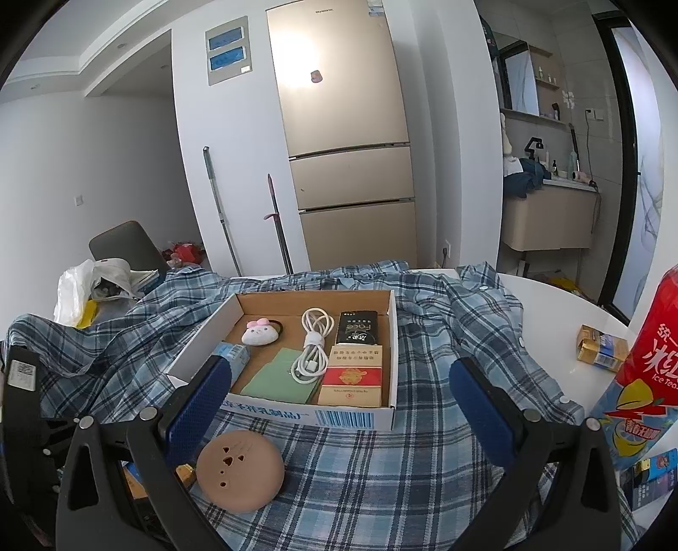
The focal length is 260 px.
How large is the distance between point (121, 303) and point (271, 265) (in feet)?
4.75

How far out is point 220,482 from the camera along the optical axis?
5.59 inches

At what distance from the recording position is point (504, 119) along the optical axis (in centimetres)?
90.0

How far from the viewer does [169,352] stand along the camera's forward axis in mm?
331

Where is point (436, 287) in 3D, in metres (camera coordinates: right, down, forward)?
(0.139, 0.006, 0.350)

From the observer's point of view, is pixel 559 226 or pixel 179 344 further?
pixel 559 226

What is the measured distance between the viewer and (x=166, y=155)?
255.3 cm

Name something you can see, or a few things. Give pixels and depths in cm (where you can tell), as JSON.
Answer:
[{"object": "white cable", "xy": [311, 352]}, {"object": "box", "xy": [348, 417], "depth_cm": 19.5}, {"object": "fridge", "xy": [343, 126], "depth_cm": 93.9}, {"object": "white plush toy", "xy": [259, 334], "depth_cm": 31.3}, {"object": "gold pack", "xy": [599, 347]}]

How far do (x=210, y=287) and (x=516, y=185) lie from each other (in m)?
1.36

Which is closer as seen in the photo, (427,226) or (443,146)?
(443,146)

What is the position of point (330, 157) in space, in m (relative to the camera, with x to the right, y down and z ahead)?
(-0.033, -0.531, 1.009)

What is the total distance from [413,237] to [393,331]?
3.170 ft

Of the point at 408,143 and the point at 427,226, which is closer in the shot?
the point at 408,143

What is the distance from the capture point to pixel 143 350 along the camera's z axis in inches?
12.56

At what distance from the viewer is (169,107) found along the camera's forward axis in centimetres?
238.7

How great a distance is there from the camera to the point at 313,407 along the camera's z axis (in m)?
0.19

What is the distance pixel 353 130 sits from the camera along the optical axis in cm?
94.4

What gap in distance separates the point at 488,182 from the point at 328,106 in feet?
2.70
